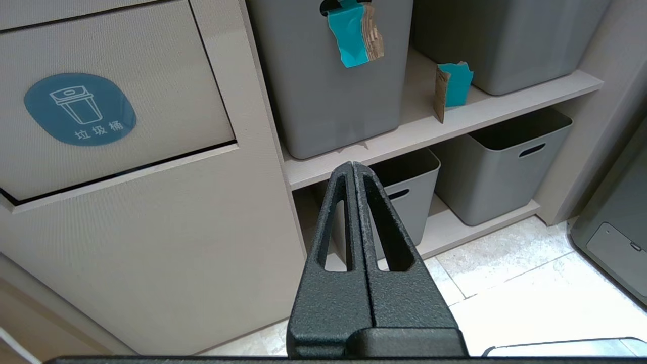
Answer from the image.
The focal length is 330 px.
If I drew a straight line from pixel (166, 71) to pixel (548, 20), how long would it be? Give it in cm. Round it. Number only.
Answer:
67
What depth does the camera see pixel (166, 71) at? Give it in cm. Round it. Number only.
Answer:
39
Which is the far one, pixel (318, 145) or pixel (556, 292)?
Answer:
pixel (556, 292)
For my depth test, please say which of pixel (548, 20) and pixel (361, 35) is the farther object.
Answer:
pixel (548, 20)
